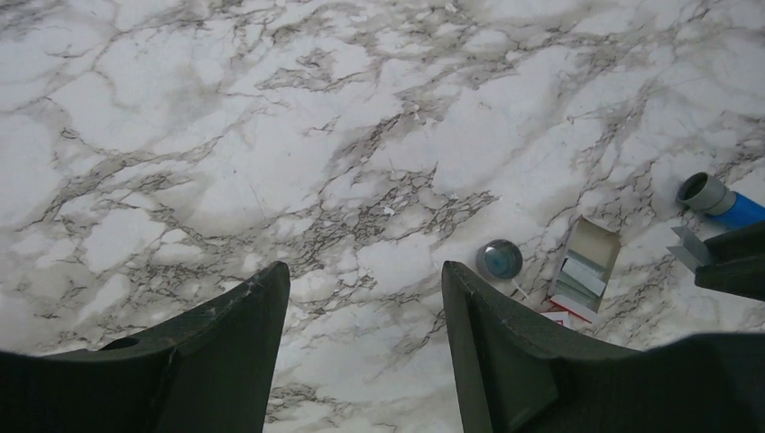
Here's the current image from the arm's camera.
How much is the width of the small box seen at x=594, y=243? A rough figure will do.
0.04 m
